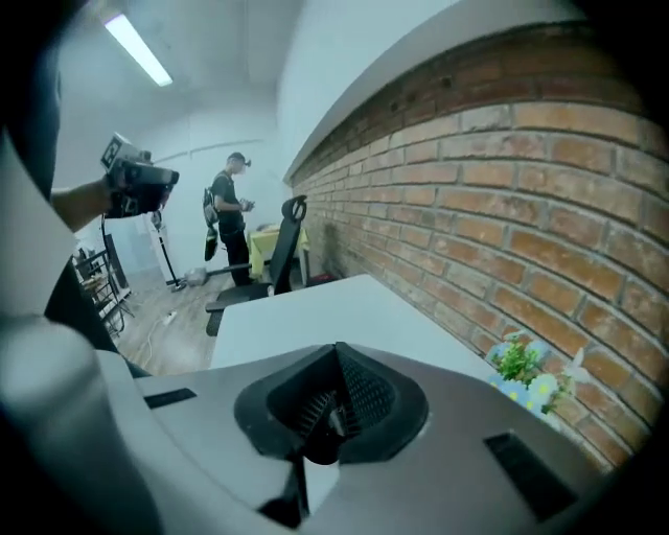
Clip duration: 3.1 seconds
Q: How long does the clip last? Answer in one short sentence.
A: The clip lasts 3.1 seconds.
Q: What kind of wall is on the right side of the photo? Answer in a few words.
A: A bare brick wall
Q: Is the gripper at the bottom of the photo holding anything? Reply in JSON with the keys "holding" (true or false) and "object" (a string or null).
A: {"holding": false, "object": null}
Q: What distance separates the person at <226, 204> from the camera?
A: About 139.1 centimeters
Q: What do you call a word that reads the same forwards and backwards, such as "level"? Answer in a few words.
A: A palindrome
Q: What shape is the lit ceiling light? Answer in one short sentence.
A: The ceiling light is a long, narrow rectangle.
